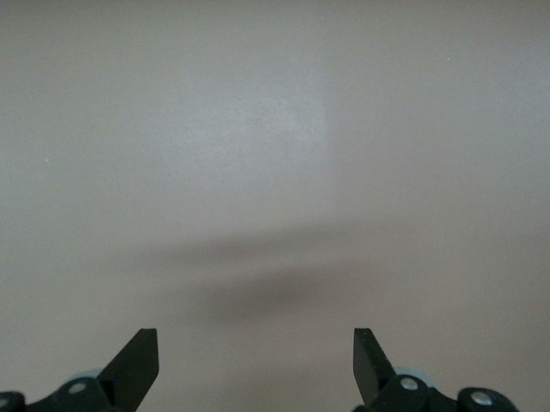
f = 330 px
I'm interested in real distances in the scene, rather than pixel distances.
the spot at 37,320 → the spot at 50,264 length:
8.2 cm
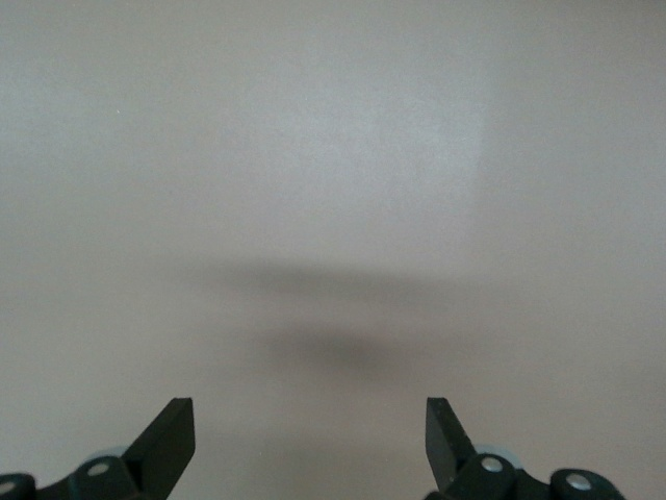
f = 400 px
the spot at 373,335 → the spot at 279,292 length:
11.3 cm
